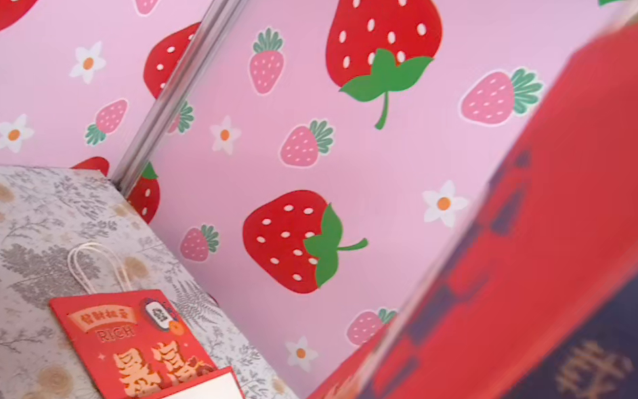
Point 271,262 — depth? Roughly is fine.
~808 millimeters.
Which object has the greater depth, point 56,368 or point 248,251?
Point 248,251.
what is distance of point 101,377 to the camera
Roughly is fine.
~454 millimeters.
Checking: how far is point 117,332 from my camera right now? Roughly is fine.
~527 millimeters.
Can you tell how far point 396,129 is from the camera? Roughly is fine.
~746 millimeters.
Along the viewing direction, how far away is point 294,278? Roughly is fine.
~795 millimeters.
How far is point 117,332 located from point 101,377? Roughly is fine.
~79 millimeters.
